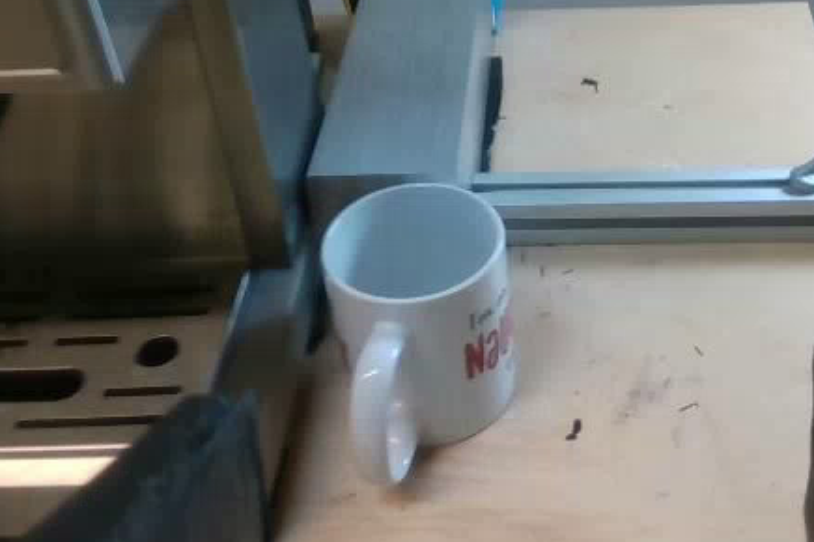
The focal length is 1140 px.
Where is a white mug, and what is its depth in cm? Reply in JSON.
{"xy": [426, 313], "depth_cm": 48.0}
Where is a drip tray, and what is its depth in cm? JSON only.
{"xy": [43, 385], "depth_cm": 51.0}
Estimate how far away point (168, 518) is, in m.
0.092
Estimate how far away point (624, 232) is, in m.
0.637
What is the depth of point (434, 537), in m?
0.496
